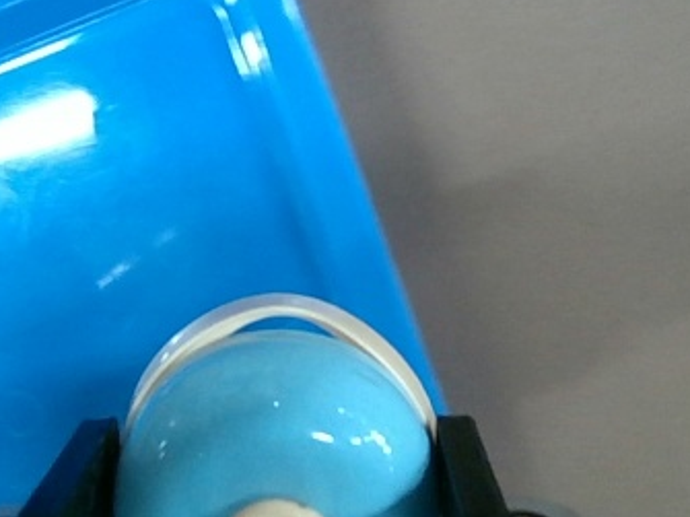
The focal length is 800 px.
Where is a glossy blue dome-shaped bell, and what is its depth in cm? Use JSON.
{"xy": [274, 507], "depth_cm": 11.9}
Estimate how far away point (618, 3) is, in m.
0.222
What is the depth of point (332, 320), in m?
0.153
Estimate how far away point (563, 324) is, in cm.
23.8
